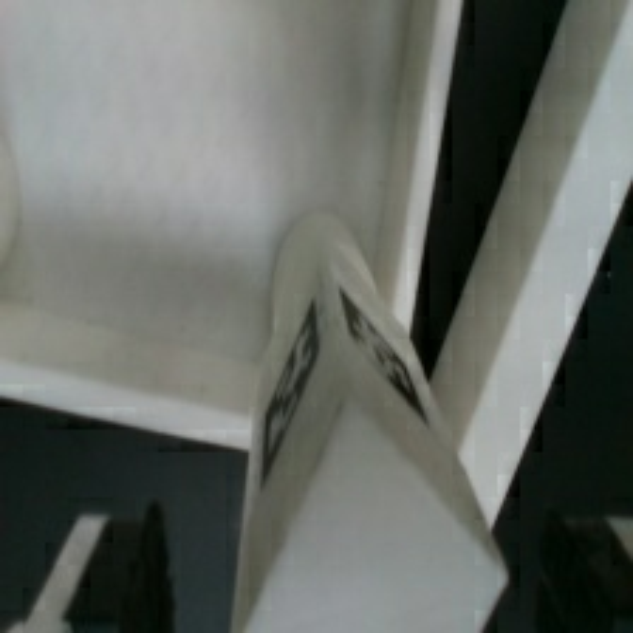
The camera sees the surface at (x=481, y=154) at a depth of 6.2 inches.
The z-distance from the camera to the surface at (x=320, y=586) is 2.5 inches.
The surface at (x=566, y=233) has a depth from the camera of 5.4 inches.
The segment joining the surface at (x=244, y=597) and the surface at (x=320, y=586) has a length of 0.5 inches.
In the real scene, the surface at (x=589, y=334) and the surface at (x=481, y=154) are separated by 2.6 inches, point to point.
The surface at (x=589, y=267) appears at a camera distance of 5.5 inches.
Looking at the surface at (x=589, y=334) and the surface at (x=244, y=597), the camera sits closer to the surface at (x=244, y=597).
The direct distance between the surface at (x=566, y=233) and the surface at (x=589, y=267) works out to 0.4 inches.
